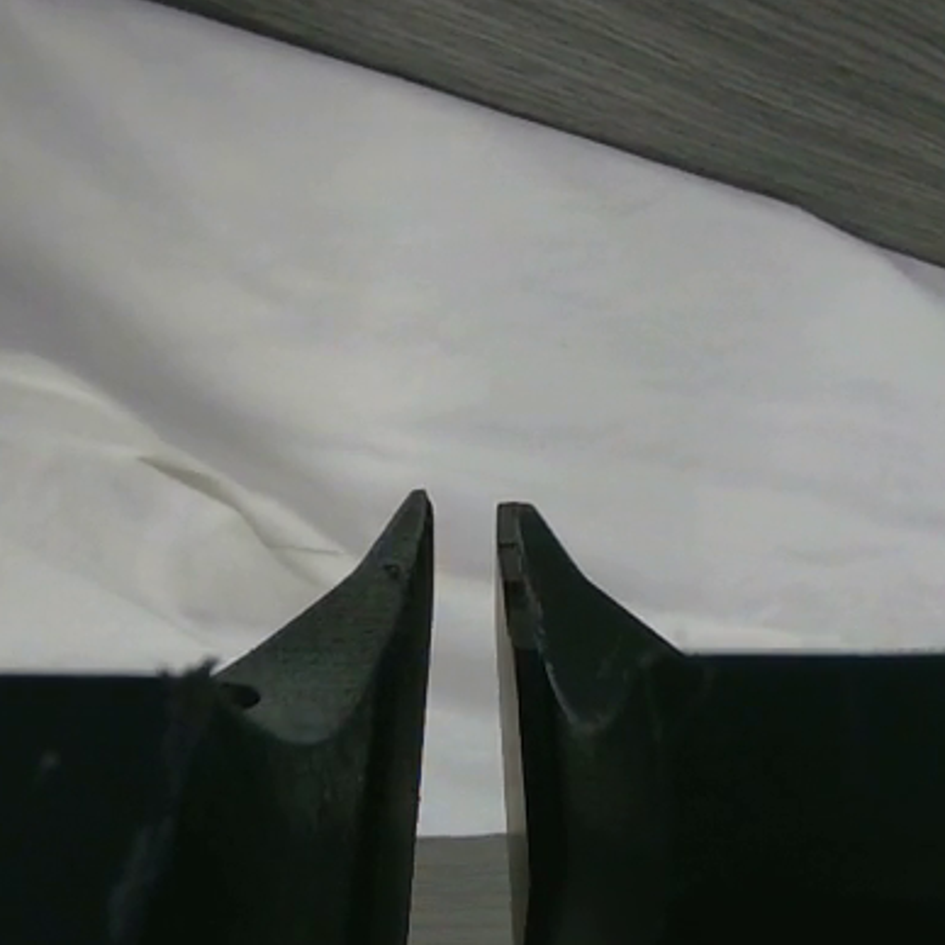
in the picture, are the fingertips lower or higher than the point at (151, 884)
higher
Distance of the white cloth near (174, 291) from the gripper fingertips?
11.3 centimeters
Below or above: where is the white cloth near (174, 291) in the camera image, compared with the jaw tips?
above
